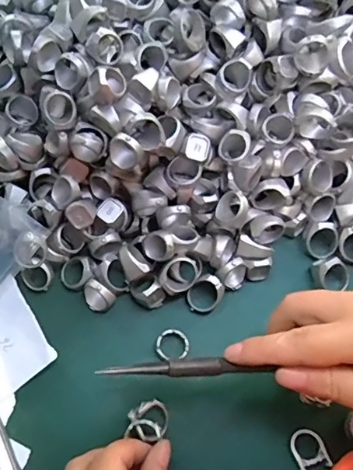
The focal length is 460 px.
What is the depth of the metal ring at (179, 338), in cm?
33.7
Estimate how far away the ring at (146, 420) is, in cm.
31.0
